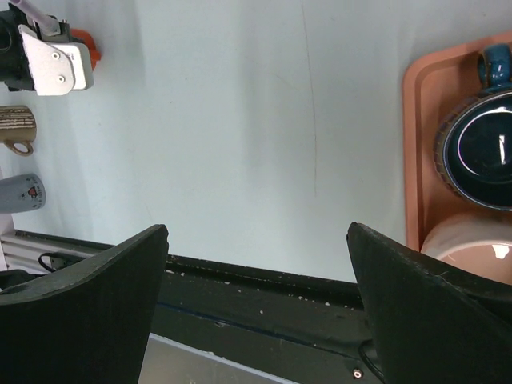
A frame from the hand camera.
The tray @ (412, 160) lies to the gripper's right.
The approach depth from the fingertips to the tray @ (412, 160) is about 10.0 centimeters.
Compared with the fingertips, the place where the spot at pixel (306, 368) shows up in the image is lower.
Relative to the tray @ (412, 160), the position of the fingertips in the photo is lower.
